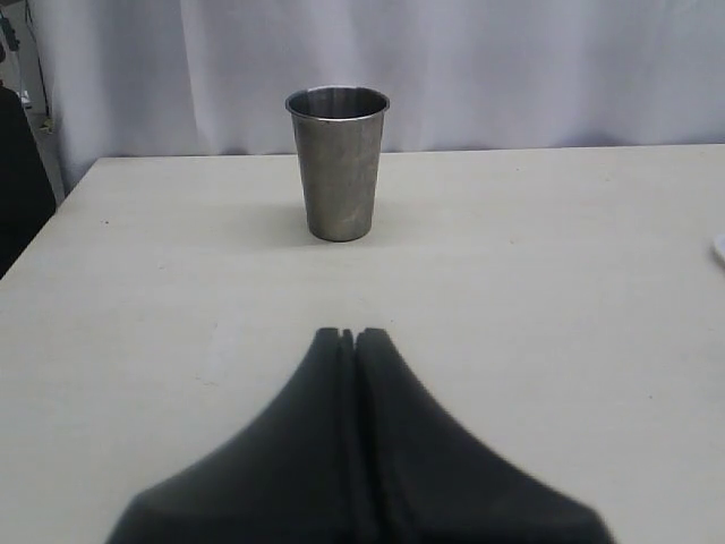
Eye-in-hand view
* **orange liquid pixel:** No orange liquid visible.
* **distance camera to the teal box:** No teal box in this image.
* **the cup distance from viewpoint:** 18.5 inches.
